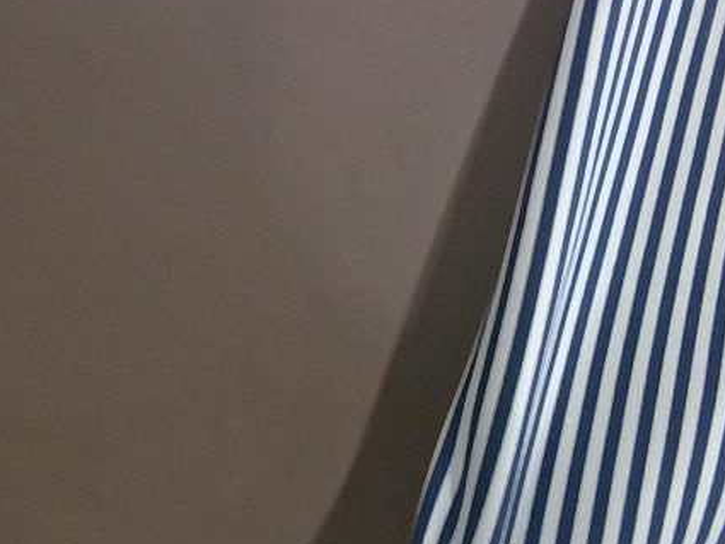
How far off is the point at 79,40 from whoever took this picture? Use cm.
That's 20.6 centimetres.

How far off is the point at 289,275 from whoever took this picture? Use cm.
That's 20.2 centimetres.

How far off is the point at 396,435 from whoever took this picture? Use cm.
That's 19.9 centimetres.

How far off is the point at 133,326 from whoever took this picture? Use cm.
That's 20.1 centimetres.

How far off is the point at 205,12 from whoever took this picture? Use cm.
That's 20.7 centimetres.

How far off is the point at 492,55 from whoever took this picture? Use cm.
That's 20.6 centimetres.

